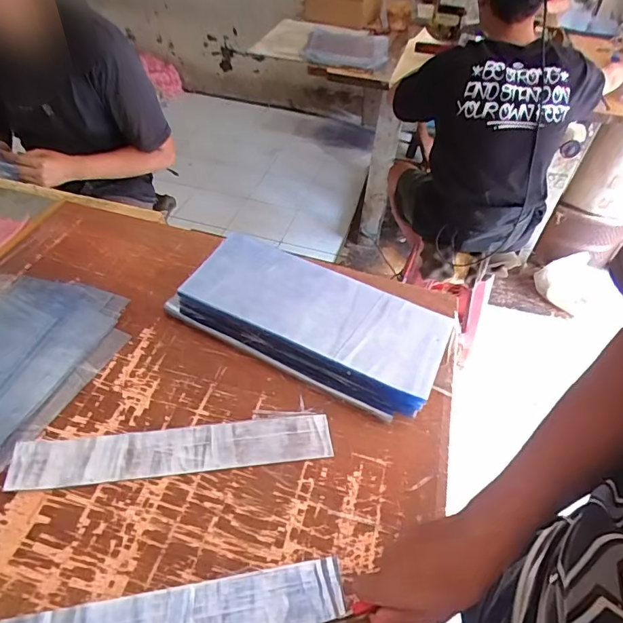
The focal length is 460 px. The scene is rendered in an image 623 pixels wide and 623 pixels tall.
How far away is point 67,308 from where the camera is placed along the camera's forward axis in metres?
0.712

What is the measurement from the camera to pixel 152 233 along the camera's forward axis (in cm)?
86.9

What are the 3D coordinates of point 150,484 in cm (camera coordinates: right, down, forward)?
(-18.9, 20.3, 54.0)

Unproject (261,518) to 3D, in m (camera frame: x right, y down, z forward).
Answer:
(-0.057, 0.237, 0.529)

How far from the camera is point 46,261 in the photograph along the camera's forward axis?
78.9cm

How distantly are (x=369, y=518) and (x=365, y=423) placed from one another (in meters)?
0.123

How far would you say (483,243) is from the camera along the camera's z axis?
134.3 centimetres

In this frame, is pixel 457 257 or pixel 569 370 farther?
pixel 569 370

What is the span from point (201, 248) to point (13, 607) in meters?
0.580

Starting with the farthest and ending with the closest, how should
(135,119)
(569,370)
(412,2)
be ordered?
(569,370) → (412,2) → (135,119)

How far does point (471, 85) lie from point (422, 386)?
0.871 metres

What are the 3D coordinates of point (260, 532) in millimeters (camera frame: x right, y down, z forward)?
(-57, 248, 517)

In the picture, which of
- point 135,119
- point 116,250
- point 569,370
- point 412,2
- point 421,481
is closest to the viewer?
point 421,481

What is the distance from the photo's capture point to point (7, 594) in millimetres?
454

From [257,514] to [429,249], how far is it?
1.079 meters

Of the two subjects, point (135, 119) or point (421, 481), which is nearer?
point (421, 481)

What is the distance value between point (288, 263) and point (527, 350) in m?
1.822

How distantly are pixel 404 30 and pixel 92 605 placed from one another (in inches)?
82.19

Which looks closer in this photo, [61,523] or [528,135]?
[61,523]

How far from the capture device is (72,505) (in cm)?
51.7

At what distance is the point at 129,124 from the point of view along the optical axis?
130.1cm

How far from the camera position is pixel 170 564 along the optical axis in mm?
485

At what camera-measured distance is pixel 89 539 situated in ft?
1.624
